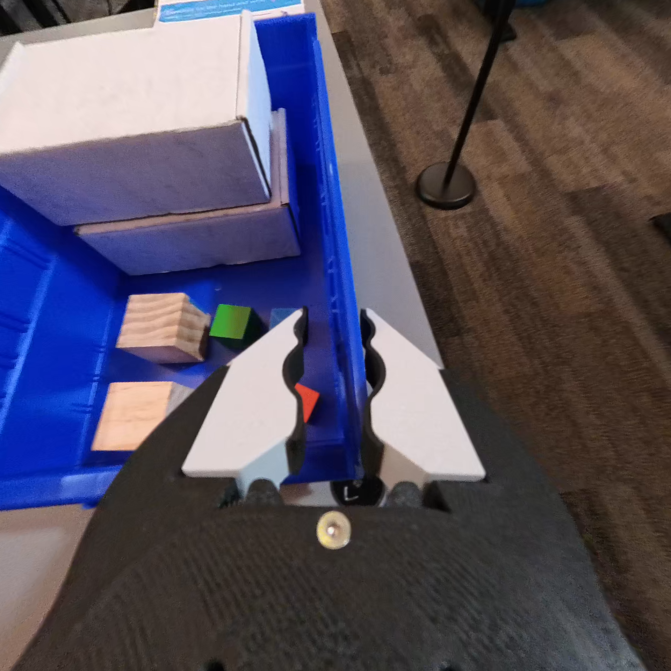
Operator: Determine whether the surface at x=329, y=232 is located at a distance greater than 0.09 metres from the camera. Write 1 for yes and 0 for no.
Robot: 1
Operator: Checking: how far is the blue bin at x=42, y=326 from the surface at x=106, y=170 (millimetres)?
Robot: The estimated distance from the surface at x=106, y=170 to the blue bin at x=42, y=326 is 105 millimetres.
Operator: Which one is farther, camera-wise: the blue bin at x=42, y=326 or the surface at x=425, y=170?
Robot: Given the blue bin at x=42, y=326 and the surface at x=425, y=170, the farther one from the lens is the surface at x=425, y=170.
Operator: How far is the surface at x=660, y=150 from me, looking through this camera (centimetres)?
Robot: The surface at x=660, y=150 sits 117.3 centimetres from the camera.
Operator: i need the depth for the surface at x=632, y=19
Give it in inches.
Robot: The surface at x=632, y=19 appears at a camera distance of 59.9 inches.
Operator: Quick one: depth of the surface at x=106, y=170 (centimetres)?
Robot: The depth of the surface at x=106, y=170 is 16.2 centimetres.
